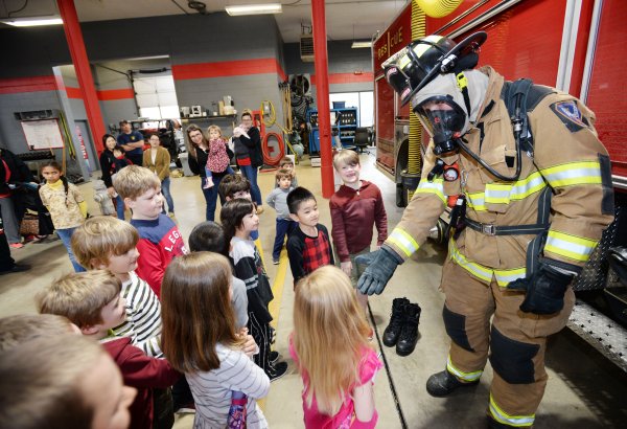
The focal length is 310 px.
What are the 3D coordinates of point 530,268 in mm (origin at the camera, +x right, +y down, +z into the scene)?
(1021, 253, 1475)

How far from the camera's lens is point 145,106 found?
64.3ft

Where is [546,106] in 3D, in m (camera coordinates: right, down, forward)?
(1.03, -0.48, 1.38)

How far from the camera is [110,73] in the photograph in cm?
1791

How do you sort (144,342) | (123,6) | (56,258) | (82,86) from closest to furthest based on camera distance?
1. (144,342)
2. (56,258)
3. (82,86)
4. (123,6)

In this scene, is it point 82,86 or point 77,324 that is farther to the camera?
point 82,86

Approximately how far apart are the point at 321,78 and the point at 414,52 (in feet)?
19.5

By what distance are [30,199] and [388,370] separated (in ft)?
22.7

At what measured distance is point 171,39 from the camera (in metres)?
11.8

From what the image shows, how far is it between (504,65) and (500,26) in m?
0.30

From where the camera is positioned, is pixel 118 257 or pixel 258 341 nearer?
pixel 118 257

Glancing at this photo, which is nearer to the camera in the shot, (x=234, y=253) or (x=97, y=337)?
(x=97, y=337)

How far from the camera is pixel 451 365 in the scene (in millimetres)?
2113

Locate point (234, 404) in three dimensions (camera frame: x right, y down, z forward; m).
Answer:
(-0.35, 0.83, 1.37)

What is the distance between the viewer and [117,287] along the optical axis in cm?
135

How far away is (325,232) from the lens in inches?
100

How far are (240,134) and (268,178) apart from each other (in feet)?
15.1

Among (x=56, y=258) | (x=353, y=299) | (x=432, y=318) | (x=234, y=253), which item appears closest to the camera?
(x=353, y=299)

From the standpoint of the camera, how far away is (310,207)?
91.4 inches

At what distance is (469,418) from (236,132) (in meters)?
5.49

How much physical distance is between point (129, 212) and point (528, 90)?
7851 mm

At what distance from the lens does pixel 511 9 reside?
2.35 m

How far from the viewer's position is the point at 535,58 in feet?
7.15
